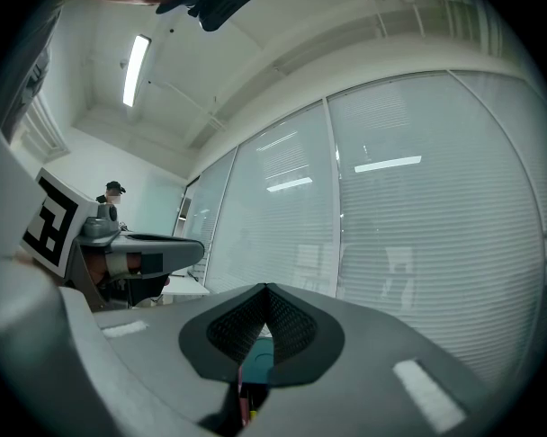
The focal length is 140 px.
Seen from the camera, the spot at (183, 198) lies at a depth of 2.70 meters.
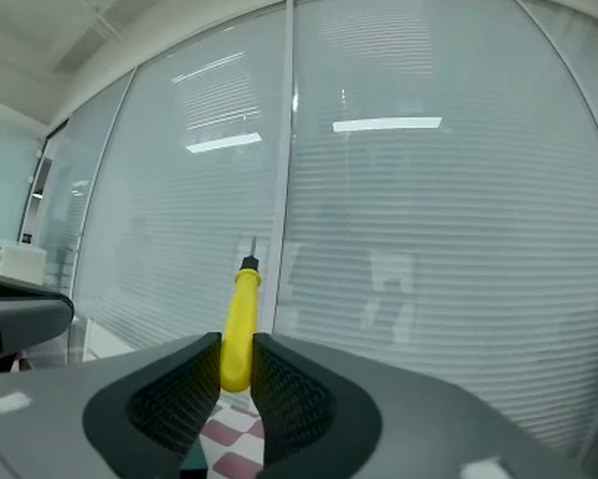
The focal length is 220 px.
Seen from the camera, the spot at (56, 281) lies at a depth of 0.80 meters.
